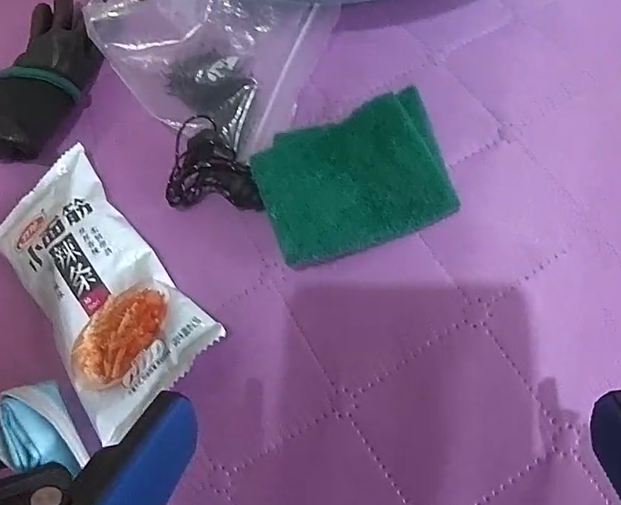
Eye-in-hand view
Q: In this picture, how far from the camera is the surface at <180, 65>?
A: 21.0 cm
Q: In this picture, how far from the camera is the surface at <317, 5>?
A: 23.6 cm
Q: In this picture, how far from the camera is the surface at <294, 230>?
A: 18.7 cm
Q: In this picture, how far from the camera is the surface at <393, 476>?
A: 15.8 cm
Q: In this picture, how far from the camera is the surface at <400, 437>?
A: 16.3 cm
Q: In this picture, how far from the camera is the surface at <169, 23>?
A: 20.2 cm
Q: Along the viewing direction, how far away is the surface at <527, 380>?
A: 15.8 cm
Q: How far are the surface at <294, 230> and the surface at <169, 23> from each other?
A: 11.8 cm
